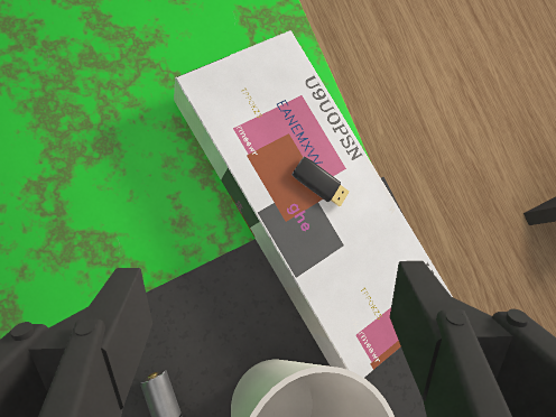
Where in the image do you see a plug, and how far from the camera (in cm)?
(320, 182), 28.7 cm

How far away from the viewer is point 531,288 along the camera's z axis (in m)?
1.302

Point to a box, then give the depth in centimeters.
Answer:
(289, 222), 28.2 centimeters

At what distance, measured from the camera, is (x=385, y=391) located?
321mm

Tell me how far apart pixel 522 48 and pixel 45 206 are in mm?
1758

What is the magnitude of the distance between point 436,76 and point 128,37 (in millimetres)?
1279

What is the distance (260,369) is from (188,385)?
0.184 ft

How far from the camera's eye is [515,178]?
136.7cm

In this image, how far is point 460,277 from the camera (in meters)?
1.233

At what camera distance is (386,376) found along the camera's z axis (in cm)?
32.3

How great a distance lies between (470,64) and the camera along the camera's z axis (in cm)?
140.6

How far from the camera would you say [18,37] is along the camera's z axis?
0.951 feet

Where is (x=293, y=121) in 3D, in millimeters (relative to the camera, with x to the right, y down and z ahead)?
(11, -67, 298)

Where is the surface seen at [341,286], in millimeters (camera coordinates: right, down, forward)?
(46, 56, 285)

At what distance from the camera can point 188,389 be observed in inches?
11.03

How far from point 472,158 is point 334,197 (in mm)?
1223
